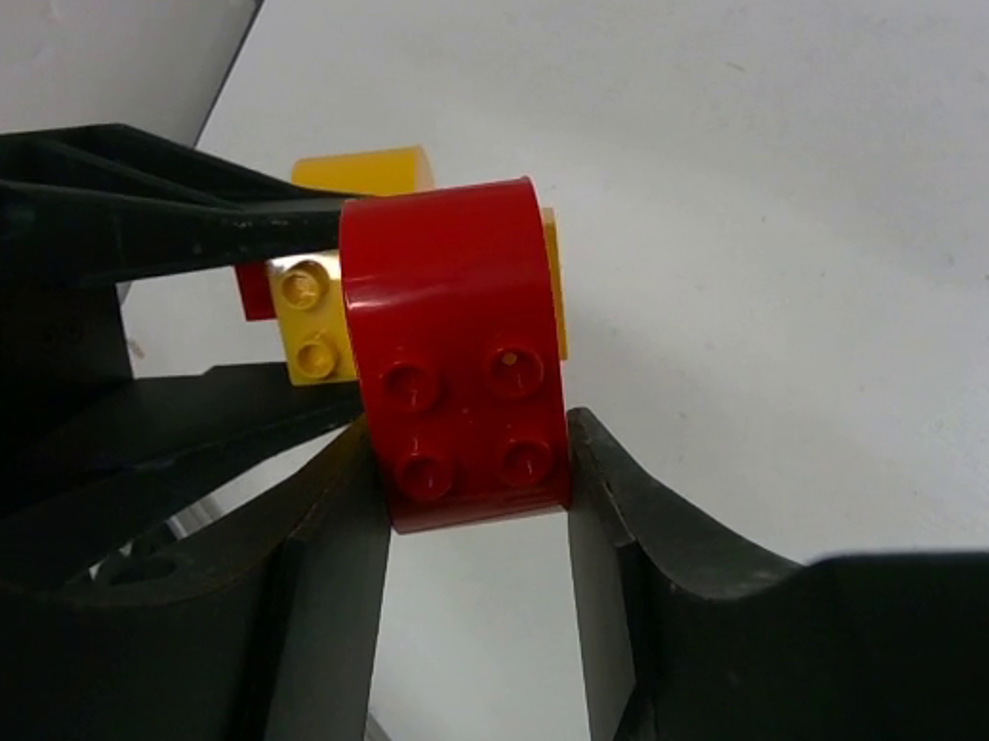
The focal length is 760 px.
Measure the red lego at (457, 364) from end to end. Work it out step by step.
Actual size ≈ 5.6 cm
Edges: (435, 190), (477, 521)
Size in the image = √((477 - 435)² + (521 - 190)²) = 334 px
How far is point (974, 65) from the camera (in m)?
0.31
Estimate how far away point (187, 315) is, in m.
0.60
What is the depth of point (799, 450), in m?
0.34
